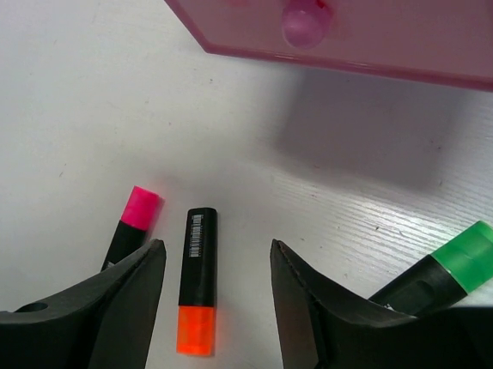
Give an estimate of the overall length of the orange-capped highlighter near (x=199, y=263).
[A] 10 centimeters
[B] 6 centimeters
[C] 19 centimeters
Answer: [A] 10 centimeters
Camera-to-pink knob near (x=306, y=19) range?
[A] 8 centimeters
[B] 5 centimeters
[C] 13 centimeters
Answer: [C] 13 centimeters
